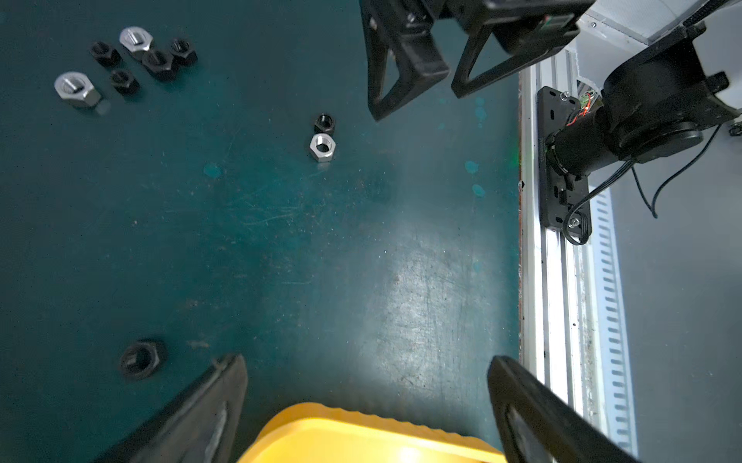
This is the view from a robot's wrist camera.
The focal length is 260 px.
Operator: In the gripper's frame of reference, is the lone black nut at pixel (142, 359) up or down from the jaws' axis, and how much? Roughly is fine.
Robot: The gripper's vertical error to the lone black nut at pixel (142, 359), expressed in its own frame, is 8 centimetres down.
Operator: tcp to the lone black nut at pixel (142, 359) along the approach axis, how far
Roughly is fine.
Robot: The lone black nut at pixel (142, 359) lies ahead of the gripper tips, along the gripper axis, by 7 centimetres.
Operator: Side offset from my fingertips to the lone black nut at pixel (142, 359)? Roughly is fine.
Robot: The sideways correction needed to align the end effector with the lone black nut at pixel (142, 359) is 17 centimetres to the left.
